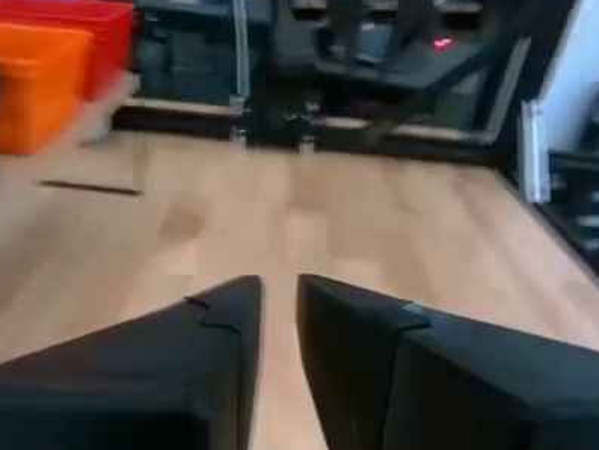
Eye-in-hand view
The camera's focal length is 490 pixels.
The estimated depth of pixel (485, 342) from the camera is 5.9 cm.
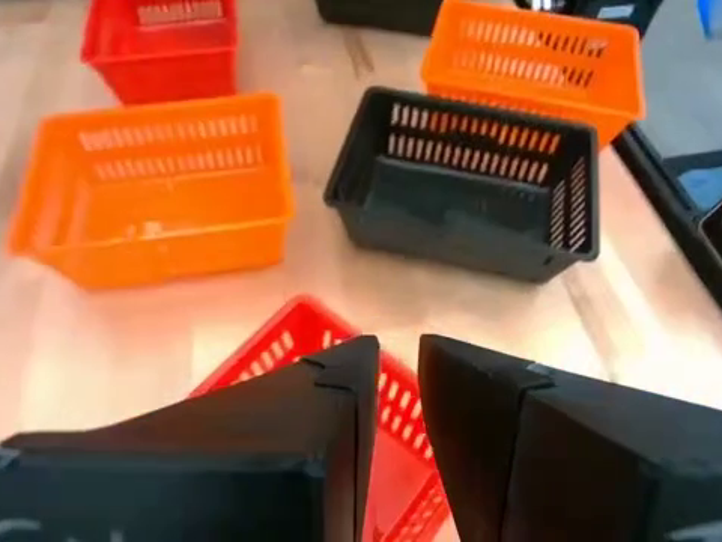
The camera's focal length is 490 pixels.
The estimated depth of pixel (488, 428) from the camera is 7.1 cm.
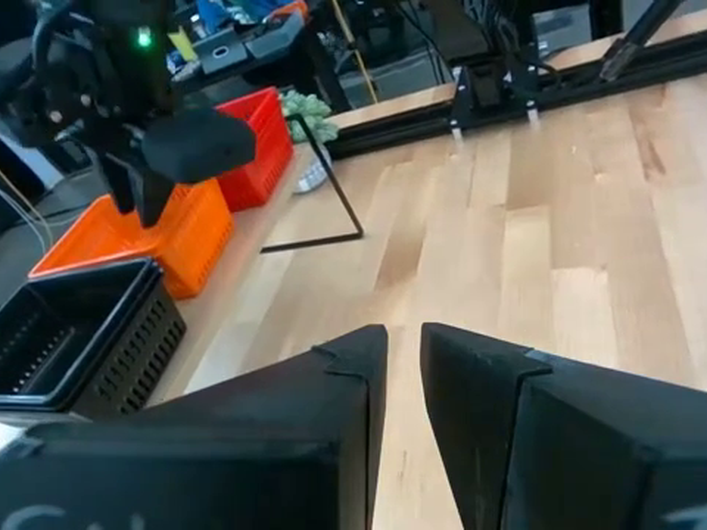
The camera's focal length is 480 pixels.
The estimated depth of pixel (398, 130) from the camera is 87.9 cm.
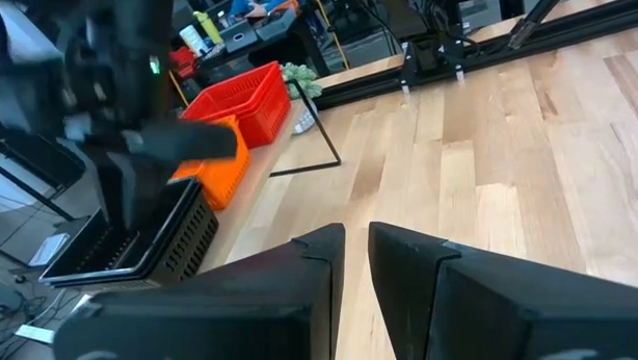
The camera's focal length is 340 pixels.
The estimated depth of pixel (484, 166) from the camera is 50.8 cm.
